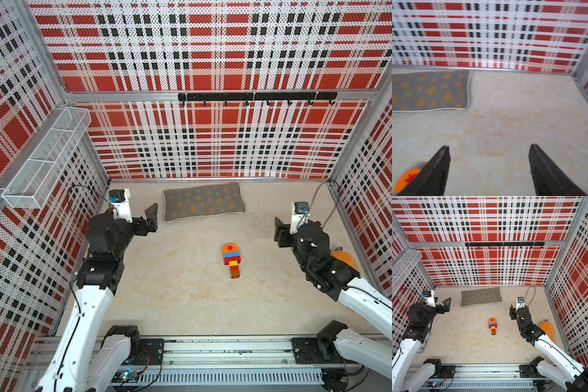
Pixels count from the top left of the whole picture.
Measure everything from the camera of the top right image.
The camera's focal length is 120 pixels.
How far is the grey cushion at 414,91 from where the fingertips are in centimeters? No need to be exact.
40

